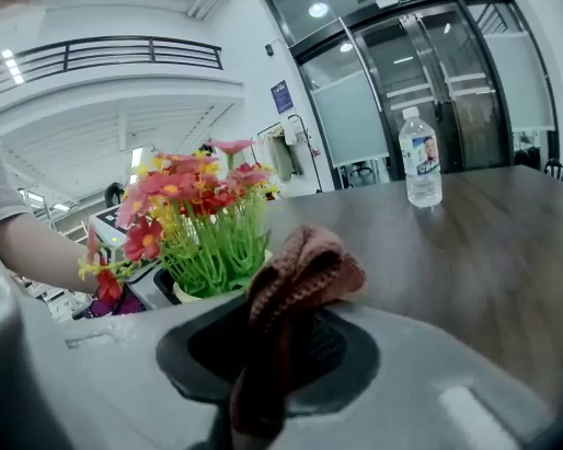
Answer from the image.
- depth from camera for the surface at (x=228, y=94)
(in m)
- It's about 2.135 m away.
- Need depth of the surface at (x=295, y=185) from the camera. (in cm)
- Roughly 259.2 cm from the viewpoint.
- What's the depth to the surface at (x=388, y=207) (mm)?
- Roughly 355 mm from the viewpoint.
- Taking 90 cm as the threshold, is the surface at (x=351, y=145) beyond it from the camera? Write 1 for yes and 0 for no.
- 1
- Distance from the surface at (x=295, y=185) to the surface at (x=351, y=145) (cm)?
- Approximately 105.5 cm.
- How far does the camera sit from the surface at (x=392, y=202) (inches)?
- 14.6 in, roughly.
